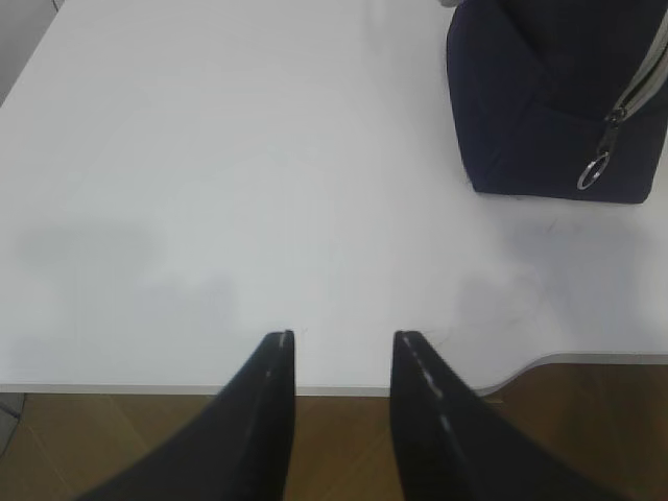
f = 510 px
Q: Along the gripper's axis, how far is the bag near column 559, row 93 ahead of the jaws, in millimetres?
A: around 213 millimetres
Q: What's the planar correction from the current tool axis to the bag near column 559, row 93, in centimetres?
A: 12.8 centimetres right, 4.4 centimetres up
